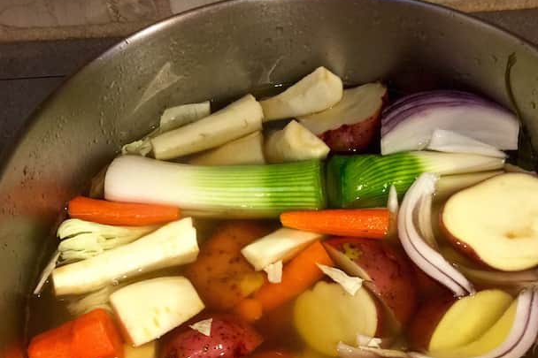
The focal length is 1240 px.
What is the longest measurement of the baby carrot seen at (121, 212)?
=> Around 59mm
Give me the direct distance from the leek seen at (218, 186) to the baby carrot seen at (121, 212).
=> Around 53mm
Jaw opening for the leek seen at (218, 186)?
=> Around 27mm
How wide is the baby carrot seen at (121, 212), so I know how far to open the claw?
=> Around 13mm
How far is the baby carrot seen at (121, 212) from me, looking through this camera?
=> Around 653mm
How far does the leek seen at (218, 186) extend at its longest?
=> Around 118mm
